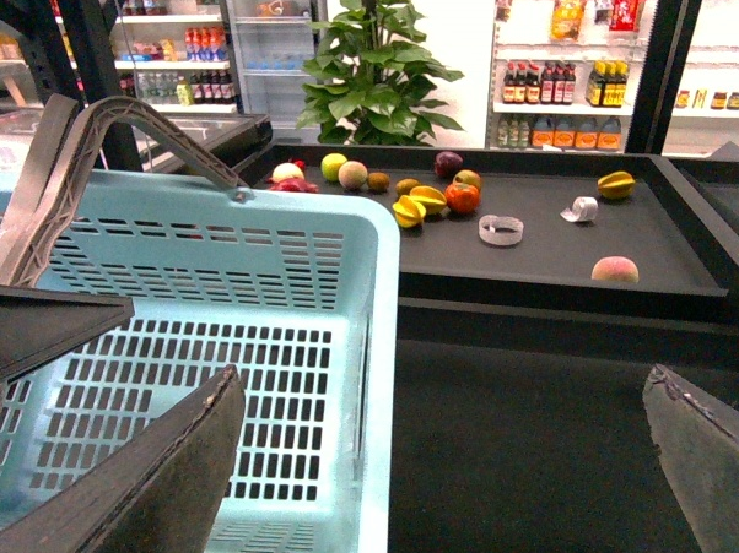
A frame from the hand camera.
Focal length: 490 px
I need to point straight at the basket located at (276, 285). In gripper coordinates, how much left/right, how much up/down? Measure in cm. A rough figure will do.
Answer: 12 left / 18 down
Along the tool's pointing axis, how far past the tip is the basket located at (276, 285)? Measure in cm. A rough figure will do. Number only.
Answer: 32
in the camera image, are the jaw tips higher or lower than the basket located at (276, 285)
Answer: lower
